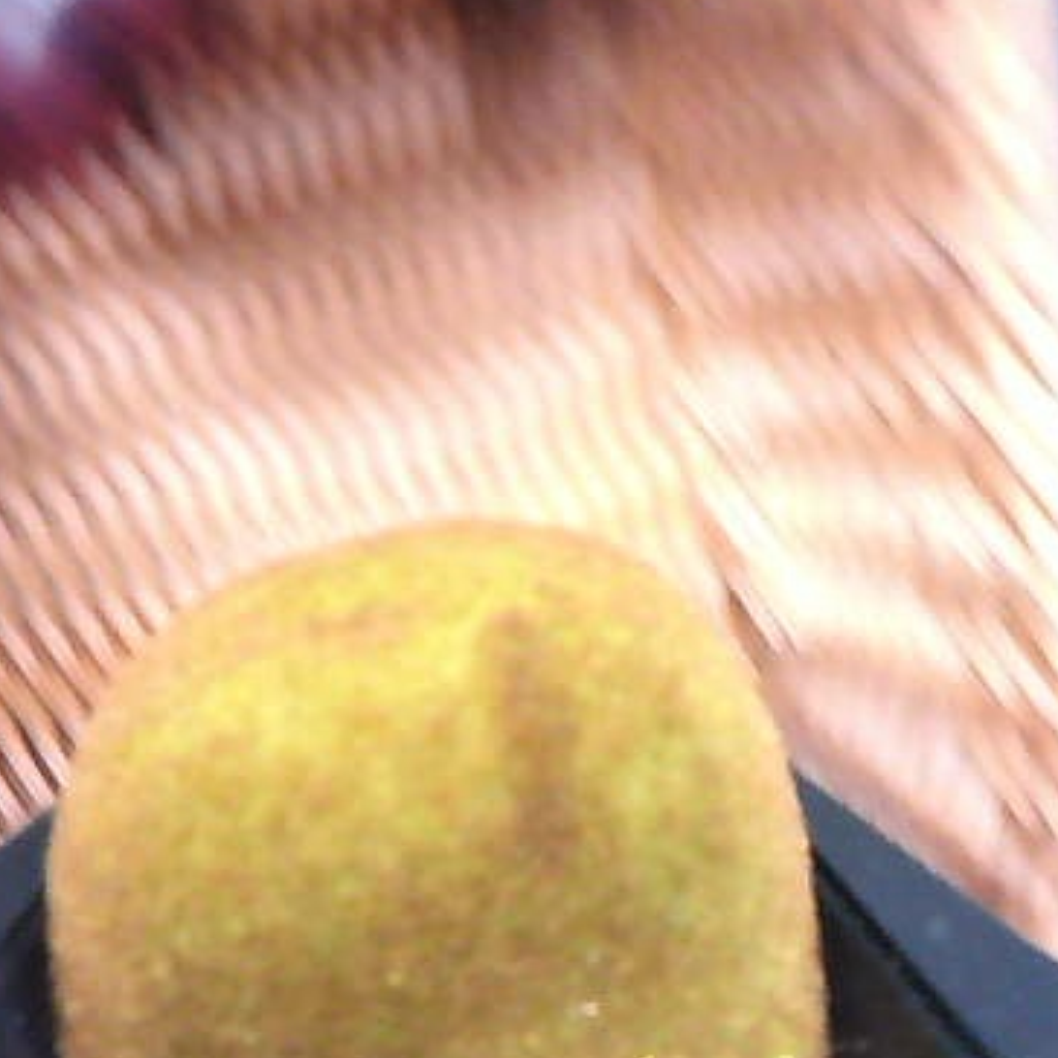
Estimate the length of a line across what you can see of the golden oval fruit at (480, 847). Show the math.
Real size ≈ 5.2 cm
Edges: (53, 847), (806, 847)
Size in the image = 806 − 53 = 753 px
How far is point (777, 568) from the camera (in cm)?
19.8
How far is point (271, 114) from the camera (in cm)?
18.8
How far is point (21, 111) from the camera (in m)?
0.138
